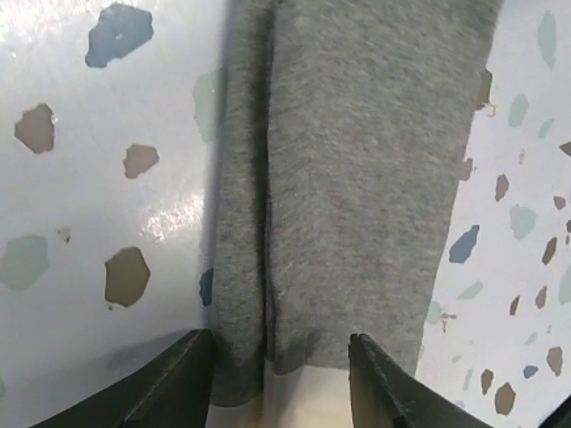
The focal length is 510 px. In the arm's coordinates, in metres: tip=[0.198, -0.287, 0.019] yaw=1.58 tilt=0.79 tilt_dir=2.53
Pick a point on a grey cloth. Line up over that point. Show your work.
Grey cloth: at (360, 39)
Where the gripper would land: (264, 334)
Gap right in the picture ≈ 0.032 m
Gap up in the picture ≈ 0.088 m
Picture right, in the arm's axes = (cos(yaw), sin(yaw)) = (cos(1.58), sin(1.58)) = (-0.009, 1.000)
Picture up, in the arm's axes = (-sin(yaw), cos(yaw)) = (-1.000, -0.009)
Move = gap right · picture right + gap up · picture up = 0.032 · (-0.009, 1.000) + 0.088 · (-1.000, -0.009) = (-0.088, 0.031) m
Target = tip + move = (0.198, -0.287) + (-0.088, 0.031) = (0.110, -0.256) m
Distance to move = √((-0.088)² + 0.031²) = 0.093 m
Lined up to begin with (within 0.02 m)? 0.093 ≥ 0.02, so no
